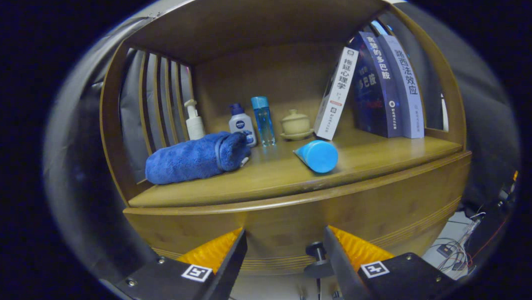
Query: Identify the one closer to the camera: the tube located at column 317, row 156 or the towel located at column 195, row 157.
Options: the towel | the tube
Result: the tube
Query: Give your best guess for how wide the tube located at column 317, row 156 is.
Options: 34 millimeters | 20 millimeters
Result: 34 millimeters
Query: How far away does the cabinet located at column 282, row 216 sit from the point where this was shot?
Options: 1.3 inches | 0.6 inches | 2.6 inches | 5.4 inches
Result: 5.4 inches
